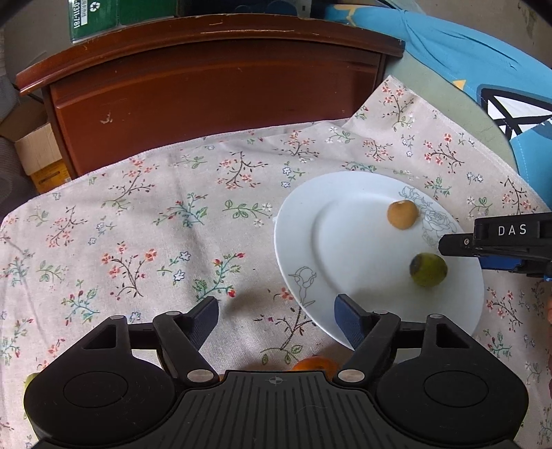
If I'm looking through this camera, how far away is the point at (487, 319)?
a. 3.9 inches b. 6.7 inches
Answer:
b
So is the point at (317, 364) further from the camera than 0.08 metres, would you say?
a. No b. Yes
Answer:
b
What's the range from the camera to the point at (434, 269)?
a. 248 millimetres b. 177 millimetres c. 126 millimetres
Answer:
b
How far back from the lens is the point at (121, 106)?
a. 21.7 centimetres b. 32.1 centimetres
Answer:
a
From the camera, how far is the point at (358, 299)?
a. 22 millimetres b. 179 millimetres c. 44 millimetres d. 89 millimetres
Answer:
b
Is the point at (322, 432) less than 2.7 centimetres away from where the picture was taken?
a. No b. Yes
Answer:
a
